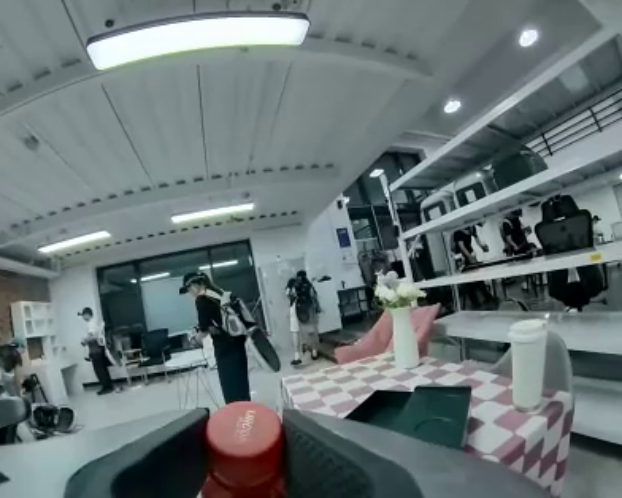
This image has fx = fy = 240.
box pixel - x=427, y=411
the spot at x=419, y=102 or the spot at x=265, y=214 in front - The spot at x=419, y=102.
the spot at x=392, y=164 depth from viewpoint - 7.48 meters.
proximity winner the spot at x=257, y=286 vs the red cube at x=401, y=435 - Red cube not found.
